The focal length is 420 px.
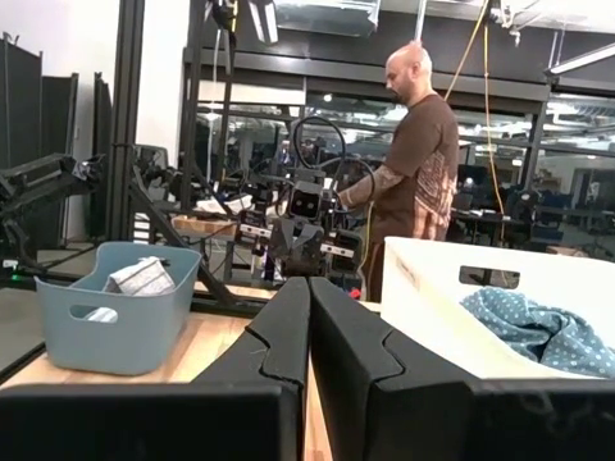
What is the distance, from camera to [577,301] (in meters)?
0.564

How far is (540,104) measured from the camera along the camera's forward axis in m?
4.443

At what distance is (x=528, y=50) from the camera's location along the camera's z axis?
4.359 meters

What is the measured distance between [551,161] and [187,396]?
5184mm

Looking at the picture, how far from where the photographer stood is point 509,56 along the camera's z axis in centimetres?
439.1

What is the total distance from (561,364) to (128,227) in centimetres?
69.5

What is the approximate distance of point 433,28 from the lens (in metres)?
4.380

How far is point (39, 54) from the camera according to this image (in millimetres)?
3258

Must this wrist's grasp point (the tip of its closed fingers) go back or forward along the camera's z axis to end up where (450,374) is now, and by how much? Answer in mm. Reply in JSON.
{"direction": "back", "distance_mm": 51}

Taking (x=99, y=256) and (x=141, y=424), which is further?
(x=99, y=256)

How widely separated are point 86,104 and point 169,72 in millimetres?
812

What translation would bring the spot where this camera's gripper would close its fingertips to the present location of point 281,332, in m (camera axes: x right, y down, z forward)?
(-0.007, -0.001, -0.036)

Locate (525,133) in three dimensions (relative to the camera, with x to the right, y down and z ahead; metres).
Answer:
(2.280, -1.015, 4.531)

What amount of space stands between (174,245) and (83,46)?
3684mm

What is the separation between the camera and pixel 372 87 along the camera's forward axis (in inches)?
175.87

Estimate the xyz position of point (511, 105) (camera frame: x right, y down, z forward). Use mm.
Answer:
(2113, -1299, 4478)

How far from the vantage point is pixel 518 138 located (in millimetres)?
4553

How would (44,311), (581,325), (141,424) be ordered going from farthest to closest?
(44,311) → (581,325) → (141,424)

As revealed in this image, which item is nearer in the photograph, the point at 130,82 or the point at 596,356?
the point at 596,356

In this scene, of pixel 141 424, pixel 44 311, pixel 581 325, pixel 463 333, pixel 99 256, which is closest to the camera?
pixel 141 424

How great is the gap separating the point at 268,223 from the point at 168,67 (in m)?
3.626

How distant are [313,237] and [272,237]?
63mm

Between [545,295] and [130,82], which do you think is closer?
[545,295]

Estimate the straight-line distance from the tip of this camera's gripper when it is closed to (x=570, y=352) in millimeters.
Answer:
314

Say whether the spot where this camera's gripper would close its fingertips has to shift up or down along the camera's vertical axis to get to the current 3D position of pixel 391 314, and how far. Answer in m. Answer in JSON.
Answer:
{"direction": "down", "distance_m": 0.078}

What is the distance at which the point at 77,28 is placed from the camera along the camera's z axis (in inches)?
137.33

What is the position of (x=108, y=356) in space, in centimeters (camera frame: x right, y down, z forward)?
(-25.5, 16.1, 51.5)
